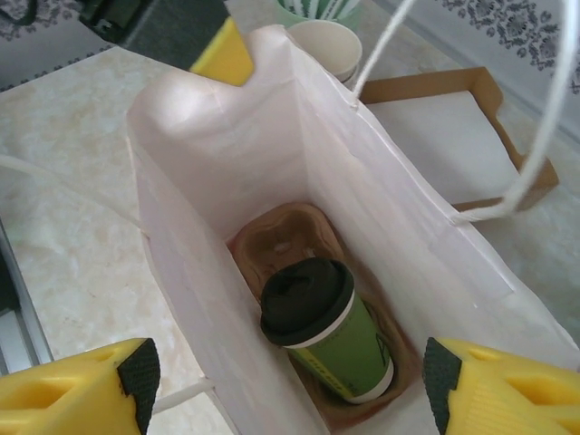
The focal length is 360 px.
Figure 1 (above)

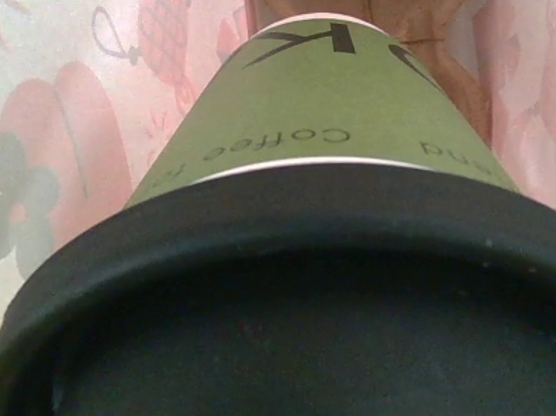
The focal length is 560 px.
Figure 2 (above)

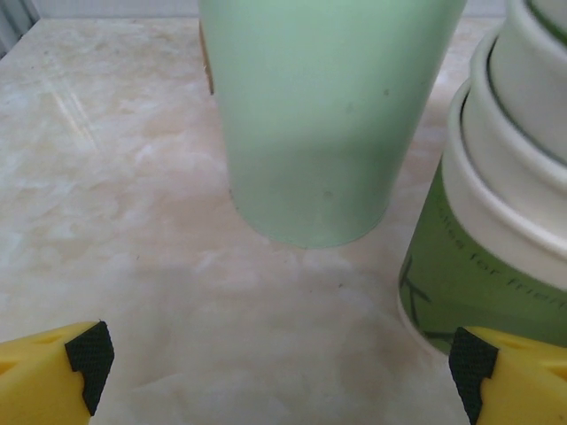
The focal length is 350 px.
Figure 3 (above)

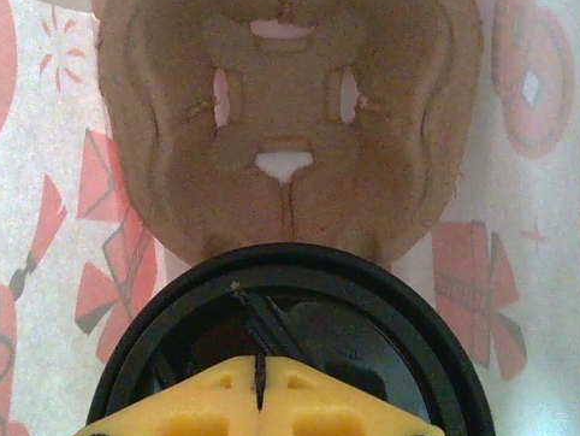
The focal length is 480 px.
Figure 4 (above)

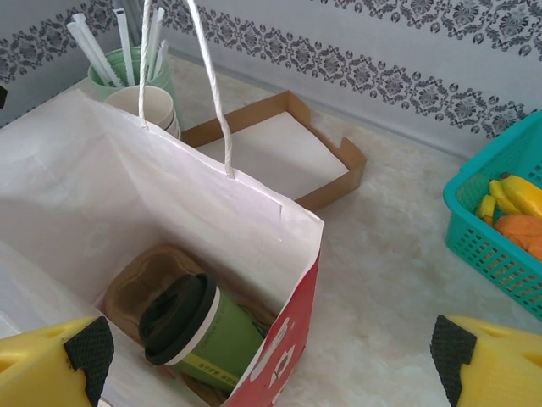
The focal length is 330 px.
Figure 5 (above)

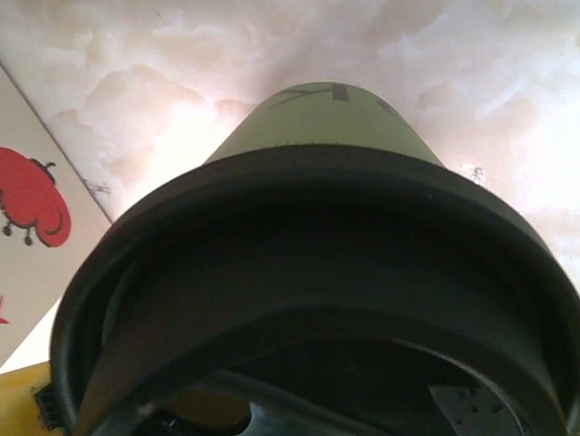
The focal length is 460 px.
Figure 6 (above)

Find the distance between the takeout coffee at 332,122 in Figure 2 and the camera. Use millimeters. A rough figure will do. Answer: 72 millimeters.
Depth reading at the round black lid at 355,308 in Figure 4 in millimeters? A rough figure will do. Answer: 109 millimeters.
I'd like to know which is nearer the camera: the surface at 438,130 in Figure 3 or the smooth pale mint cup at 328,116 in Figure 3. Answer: The smooth pale mint cup at 328,116 in Figure 3.
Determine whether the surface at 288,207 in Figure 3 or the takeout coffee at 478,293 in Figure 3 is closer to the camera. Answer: The takeout coffee at 478,293 in Figure 3.
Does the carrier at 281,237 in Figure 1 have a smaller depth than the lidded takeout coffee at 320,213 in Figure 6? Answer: No.
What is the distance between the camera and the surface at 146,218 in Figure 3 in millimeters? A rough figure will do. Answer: 214 millimeters.
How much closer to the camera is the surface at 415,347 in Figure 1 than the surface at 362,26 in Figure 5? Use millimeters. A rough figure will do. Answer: 200 millimeters.
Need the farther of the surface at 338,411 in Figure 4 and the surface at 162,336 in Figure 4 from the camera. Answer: The surface at 162,336 in Figure 4.
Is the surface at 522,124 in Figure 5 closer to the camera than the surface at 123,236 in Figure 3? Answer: No.
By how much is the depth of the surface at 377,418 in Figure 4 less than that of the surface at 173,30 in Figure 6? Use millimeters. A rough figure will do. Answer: 84 millimeters.
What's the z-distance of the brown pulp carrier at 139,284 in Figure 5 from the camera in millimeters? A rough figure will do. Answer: 375 millimeters.
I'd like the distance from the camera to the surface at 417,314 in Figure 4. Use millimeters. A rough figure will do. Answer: 107 millimeters.
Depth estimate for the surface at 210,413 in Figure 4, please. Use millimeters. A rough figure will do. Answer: 71 millimeters.
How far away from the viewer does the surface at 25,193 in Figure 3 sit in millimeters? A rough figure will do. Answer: 228 millimeters.
